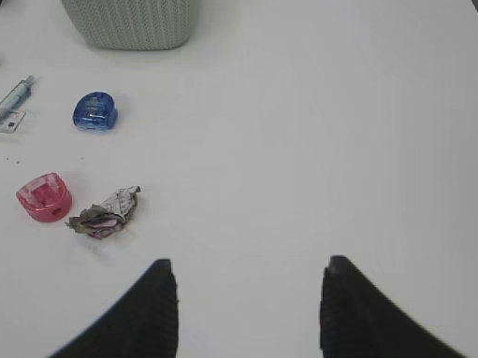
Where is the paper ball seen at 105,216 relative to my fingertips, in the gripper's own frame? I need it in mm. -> The hand-frame displacement from the fingertips to the paper ball seen at 105,216 is 110 millimeters left, 109 millimeters down and 225 millimeters forward.
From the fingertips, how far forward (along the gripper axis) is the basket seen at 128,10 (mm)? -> Counting only the direction the gripper points, the basket seen at 128,10 is ahead of the jaw tips by 402 millimeters.
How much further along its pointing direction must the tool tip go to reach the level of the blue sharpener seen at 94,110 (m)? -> The axial distance from the jaws to the blue sharpener seen at 94,110 is 0.335 meters.
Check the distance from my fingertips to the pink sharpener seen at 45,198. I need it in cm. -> Measured at the fingertips, my distance to the pink sharpener seen at 45,198 is 31.3 centimeters.
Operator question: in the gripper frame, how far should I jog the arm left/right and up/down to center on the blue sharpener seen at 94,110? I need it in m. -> To center the blue sharpener seen at 94,110 on the tool axis, the gripper moves 0.141 meters left and 0.054 meters down.
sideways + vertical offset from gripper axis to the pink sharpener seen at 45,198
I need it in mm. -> To line the gripper up with the pink sharpener seen at 45,198 in its own frame, it should move 163 millimeters left and 104 millimeters down.
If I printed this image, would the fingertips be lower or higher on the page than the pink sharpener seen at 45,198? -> The fingertips are lower in the image.
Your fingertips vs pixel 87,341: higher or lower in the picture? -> In the picture, the fingertips appear higher than pixel 87,341.
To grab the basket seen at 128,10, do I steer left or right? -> With the gripper as reference, the basket seen at 128,10 sits to the left.
